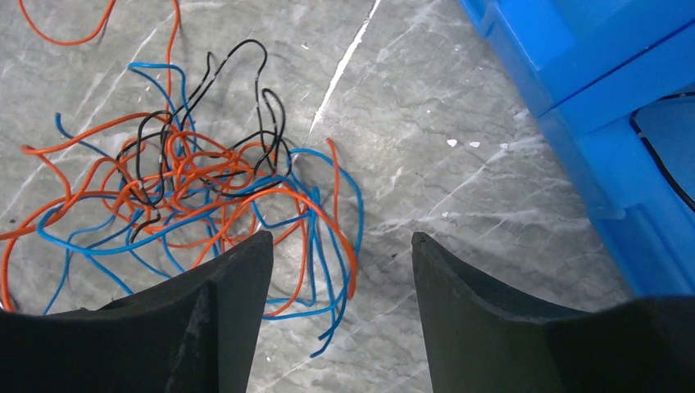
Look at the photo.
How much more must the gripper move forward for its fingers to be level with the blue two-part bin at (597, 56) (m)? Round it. Approx. 0.01 meters.
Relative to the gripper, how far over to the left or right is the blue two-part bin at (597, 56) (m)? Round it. 0.07 meters right.
